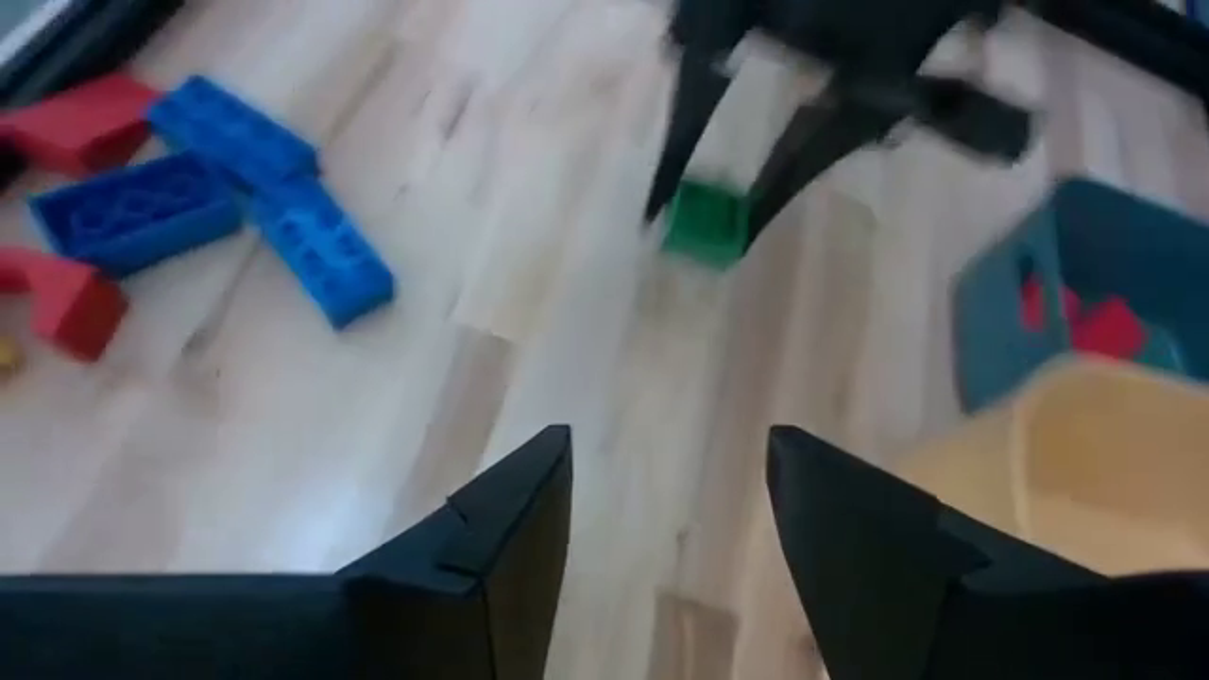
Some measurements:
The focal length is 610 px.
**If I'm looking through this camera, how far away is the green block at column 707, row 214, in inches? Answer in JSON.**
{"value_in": 10.1}

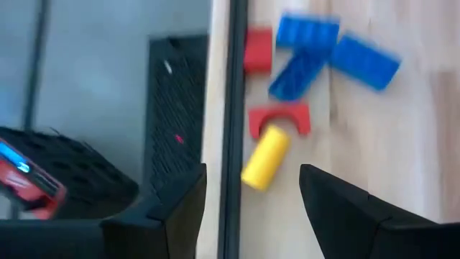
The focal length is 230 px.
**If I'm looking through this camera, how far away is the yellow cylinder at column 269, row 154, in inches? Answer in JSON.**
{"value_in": 9.1}

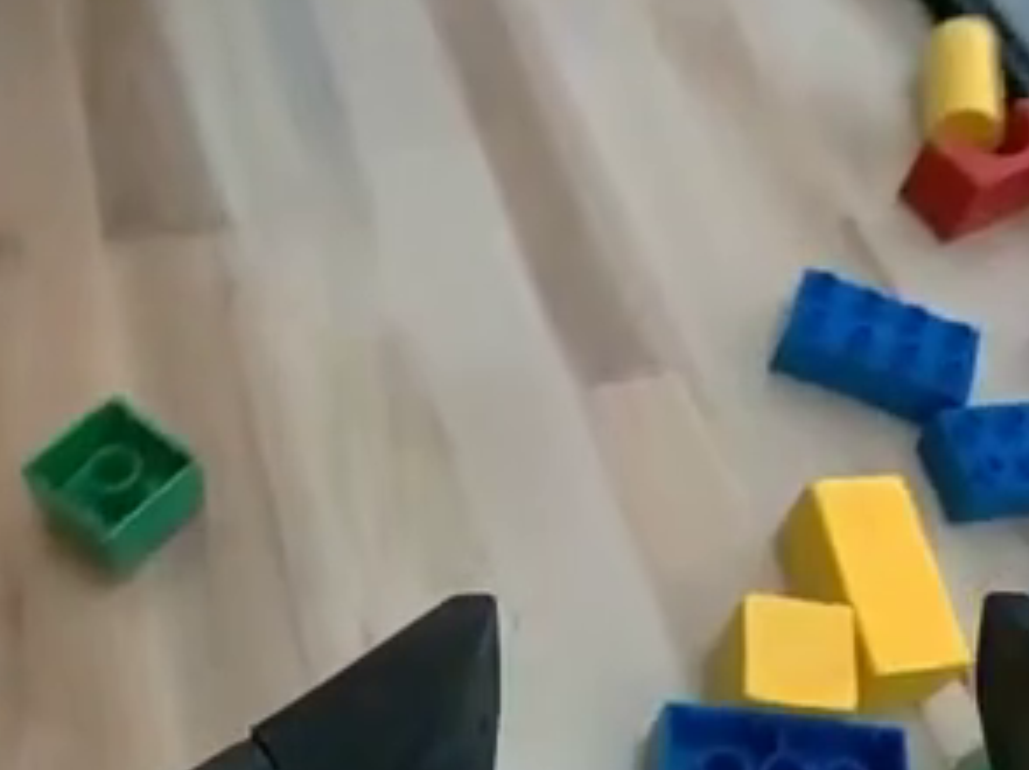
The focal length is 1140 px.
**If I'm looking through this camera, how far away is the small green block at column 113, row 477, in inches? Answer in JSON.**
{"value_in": 11.7}

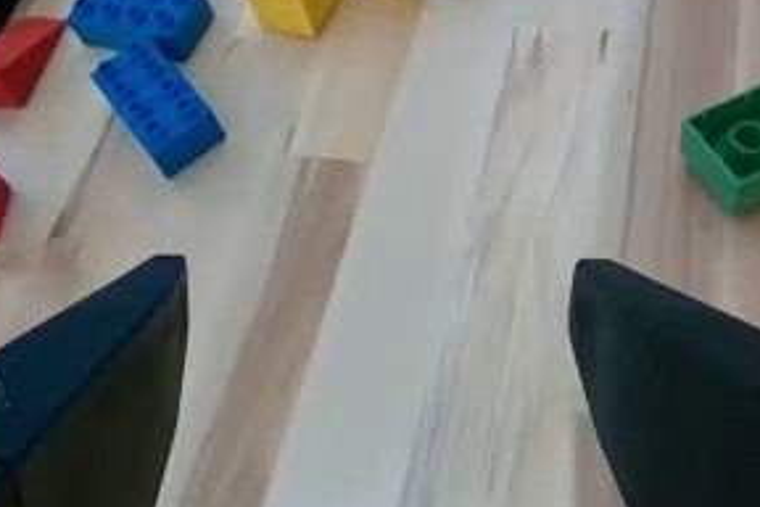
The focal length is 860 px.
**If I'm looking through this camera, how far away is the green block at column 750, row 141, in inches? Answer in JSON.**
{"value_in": 11.4}

